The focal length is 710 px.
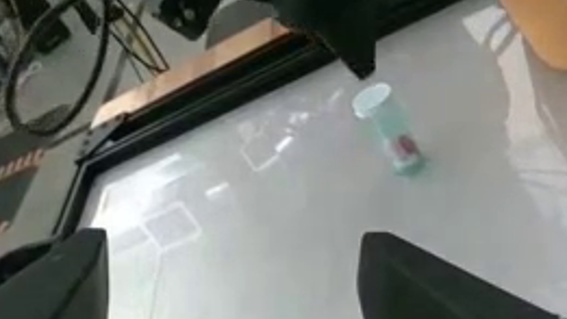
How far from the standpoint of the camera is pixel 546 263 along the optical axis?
1.278 feet

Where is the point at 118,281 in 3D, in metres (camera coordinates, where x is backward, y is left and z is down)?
(-0.573, 0.138, 0.101)

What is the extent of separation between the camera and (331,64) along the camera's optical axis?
665 mm

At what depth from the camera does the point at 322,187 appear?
0.533 meters

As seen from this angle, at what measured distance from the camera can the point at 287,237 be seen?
19.98 inches

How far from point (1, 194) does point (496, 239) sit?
303.9cm

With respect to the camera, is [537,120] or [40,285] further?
[537,120]

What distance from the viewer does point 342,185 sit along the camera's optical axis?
0.521 meters

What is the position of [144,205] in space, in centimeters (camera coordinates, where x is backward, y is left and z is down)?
(-64.6, 13.1, 4.2)

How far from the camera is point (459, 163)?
478mm

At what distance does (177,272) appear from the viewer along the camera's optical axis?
21.31 inches

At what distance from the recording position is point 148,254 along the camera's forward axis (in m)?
0.578

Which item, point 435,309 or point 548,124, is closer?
point 435,309

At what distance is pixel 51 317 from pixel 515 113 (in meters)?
0.452

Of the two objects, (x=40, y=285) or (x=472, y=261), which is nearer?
(x=40, y=285)

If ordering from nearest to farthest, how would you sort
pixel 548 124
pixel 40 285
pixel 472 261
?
1. pixel 40 285
2. pixel 472 261
3. pixel 548 124

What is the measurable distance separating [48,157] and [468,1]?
283.0 centimetres

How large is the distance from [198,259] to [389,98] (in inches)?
7.56

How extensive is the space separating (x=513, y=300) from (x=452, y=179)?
0.394 m

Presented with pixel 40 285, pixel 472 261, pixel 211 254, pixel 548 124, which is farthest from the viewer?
pixel 211 254

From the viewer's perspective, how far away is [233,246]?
0.531m

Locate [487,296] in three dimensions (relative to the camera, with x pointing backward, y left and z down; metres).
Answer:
(-0.086, -0.023, 0.016)

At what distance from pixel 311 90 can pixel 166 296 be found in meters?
0.234
